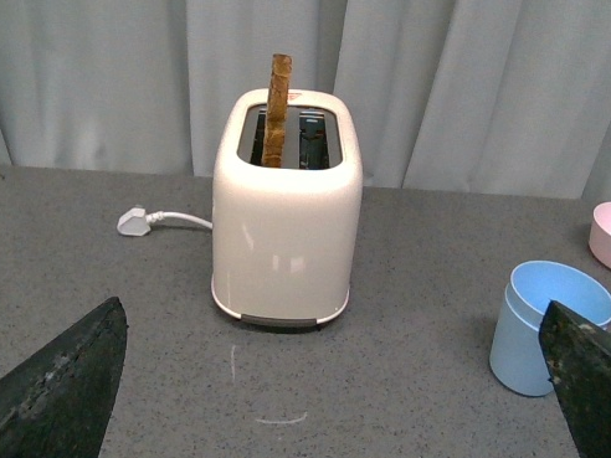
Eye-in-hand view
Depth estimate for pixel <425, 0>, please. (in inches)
Around 23 inches.
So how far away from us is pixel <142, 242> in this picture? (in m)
It's about 0.57 meters away.
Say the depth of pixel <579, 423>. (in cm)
Approximately 9 centimeters.
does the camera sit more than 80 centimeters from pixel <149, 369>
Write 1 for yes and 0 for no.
0
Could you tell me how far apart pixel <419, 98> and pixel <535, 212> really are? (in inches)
approx 9 inches
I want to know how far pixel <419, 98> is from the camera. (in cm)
66 centimeters, roughly.
